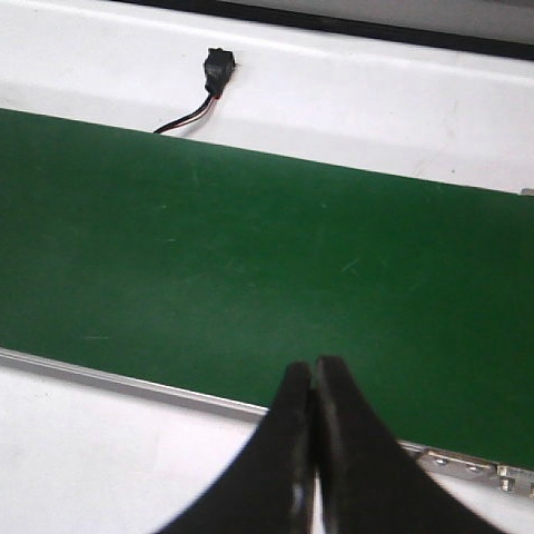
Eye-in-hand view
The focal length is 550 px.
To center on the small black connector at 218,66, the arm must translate left.
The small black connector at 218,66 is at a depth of 17.3in.
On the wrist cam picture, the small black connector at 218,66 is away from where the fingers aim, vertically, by 2.3in up.
